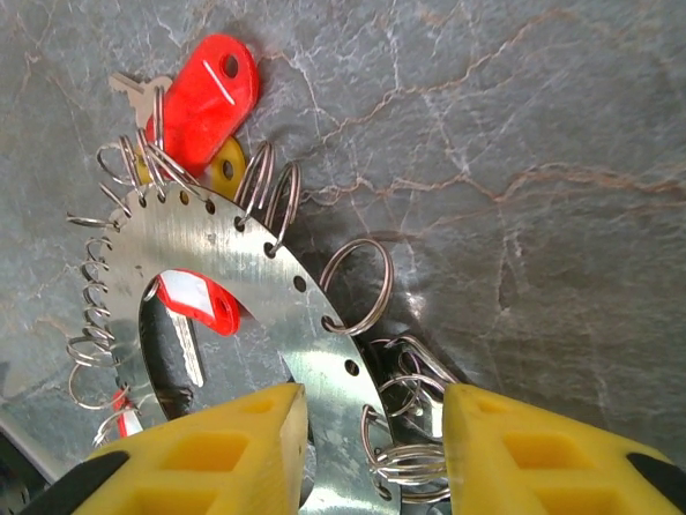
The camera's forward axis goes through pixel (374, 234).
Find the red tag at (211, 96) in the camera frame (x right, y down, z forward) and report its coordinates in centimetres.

(-4.3, -3.6, 11.8)

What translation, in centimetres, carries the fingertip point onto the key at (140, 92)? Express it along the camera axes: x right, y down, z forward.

(-7.6, -8.1, 5.2)

